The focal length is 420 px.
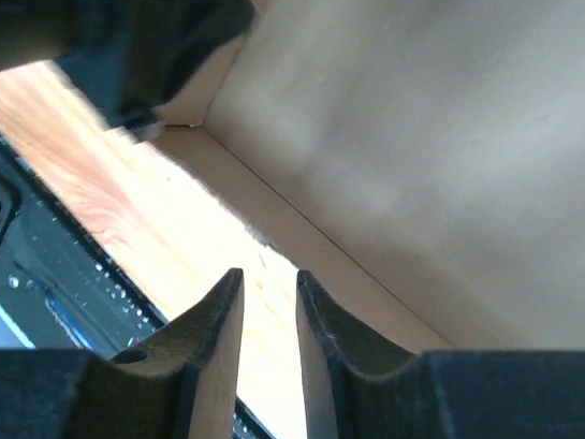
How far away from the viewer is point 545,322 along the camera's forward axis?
0.195m

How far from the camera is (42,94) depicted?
283mm

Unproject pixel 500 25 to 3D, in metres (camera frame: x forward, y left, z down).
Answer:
(0.178, -0.087, -0.081)

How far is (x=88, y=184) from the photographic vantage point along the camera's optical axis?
0.285m

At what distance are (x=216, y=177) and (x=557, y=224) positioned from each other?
0.519 feet

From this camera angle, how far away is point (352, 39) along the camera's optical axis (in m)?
0.200

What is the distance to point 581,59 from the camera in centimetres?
17.0

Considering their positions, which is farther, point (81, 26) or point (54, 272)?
point (54, 272)

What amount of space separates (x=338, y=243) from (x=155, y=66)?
0.435 feet

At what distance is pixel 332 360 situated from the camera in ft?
0.236

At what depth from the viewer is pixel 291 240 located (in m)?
0.207

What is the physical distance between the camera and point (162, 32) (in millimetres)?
121

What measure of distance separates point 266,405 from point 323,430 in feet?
0.710

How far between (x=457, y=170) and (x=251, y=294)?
135mm

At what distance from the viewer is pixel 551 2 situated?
0.170 meters

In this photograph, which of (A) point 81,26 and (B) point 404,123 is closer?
(A) point 81,26

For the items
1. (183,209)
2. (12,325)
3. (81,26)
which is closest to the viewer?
(81,26)

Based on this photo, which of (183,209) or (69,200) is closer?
(183,209)

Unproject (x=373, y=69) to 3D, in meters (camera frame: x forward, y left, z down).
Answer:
(0.200, -0.038, -0.071)

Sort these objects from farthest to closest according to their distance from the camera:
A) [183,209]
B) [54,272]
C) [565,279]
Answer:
1. [54,272]
2. [183,209]
3. [565,279]

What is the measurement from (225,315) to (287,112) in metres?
0.144

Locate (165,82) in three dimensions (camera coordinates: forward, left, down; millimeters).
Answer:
(141, 43, -47)

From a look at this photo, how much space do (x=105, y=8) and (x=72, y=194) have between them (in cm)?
22.2
